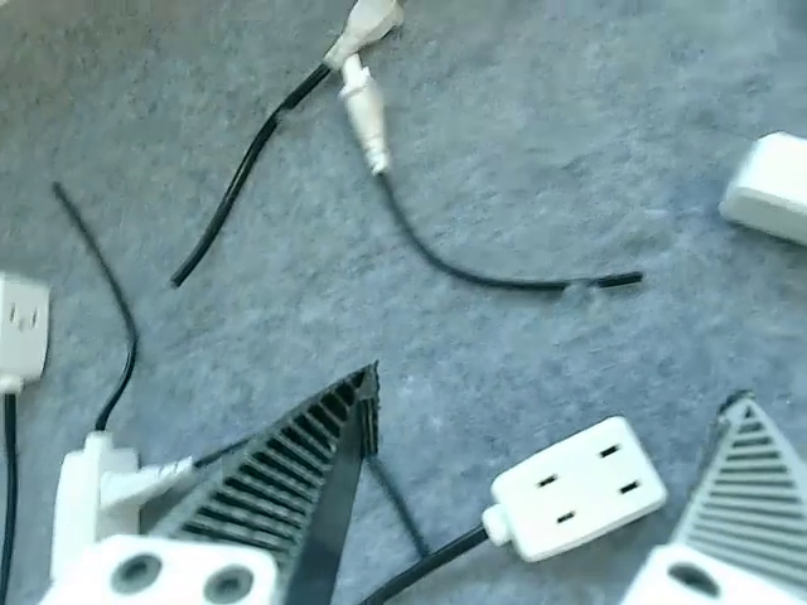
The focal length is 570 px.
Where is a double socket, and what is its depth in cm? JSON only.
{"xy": [580, 485], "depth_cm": 18.9}
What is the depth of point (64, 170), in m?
0.38
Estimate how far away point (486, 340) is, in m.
0.24
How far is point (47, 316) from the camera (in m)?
0.33
